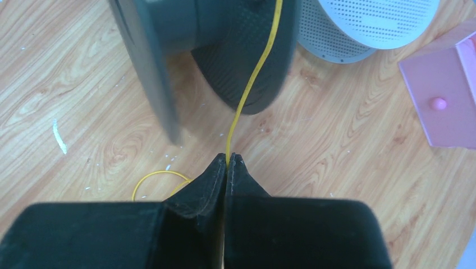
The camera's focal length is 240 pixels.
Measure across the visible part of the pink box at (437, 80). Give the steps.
Physical size ≈ 16.2 cm
Endpoints: (437, 38), (437, 146)
Size in pixels = 146 - 38 = 108 px
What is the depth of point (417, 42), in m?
0.37
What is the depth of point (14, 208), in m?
0.22
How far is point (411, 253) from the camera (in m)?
0.37
